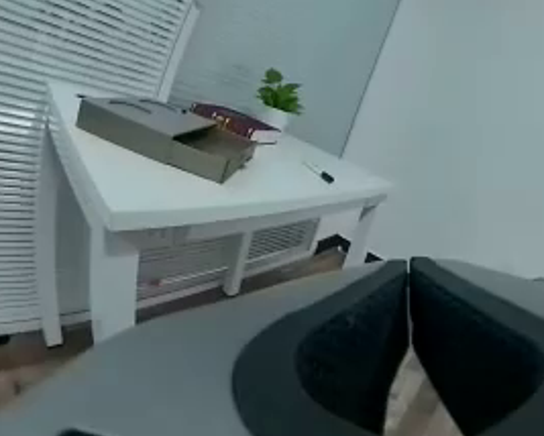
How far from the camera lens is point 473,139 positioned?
53.35 inches

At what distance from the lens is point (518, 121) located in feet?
3.883

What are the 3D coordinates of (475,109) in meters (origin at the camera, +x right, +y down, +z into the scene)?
(1.059, -0.549, 1.315)

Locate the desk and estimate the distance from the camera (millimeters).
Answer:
(200, 186), 488 millimeters

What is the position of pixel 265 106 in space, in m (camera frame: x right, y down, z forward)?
(-0.035, -0.355, 1.003)

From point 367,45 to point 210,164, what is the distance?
4.424ft

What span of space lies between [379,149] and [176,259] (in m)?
1.176

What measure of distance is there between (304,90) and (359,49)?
1.401 feet

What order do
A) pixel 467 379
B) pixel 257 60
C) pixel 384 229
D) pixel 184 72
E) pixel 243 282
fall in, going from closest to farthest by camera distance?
pixel 467 379 < pixel 184 72 < pixel 257 60 < pixel 243 282 < pixel 384 229

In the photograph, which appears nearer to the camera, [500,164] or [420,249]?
[500,164]

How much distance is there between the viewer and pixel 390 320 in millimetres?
101

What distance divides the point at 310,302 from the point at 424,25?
1.921 metres

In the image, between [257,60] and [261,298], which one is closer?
[261,298]

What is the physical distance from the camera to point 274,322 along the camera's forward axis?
8.3 centimetres

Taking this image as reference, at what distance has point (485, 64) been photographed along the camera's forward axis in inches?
48.37

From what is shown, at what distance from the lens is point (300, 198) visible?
1.887 feet

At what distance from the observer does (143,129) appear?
0.510 m

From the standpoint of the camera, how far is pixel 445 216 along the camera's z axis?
1.532 metres
